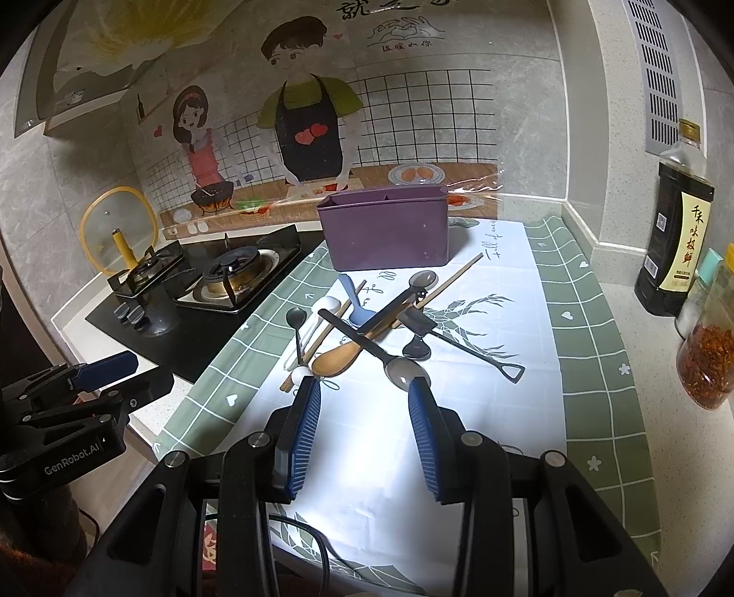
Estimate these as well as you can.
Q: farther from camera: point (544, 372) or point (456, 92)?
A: Looks like point (456, 92).
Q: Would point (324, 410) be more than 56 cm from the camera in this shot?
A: No
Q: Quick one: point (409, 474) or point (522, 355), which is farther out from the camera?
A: Point (522, 355) lies farther out.
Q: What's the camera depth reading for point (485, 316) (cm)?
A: 31.6 cm or so.
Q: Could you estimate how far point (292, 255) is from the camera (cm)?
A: It's roughly 51.1 cm from the lens.
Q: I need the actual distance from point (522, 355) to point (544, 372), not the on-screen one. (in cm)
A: It's about 3.0 cm.
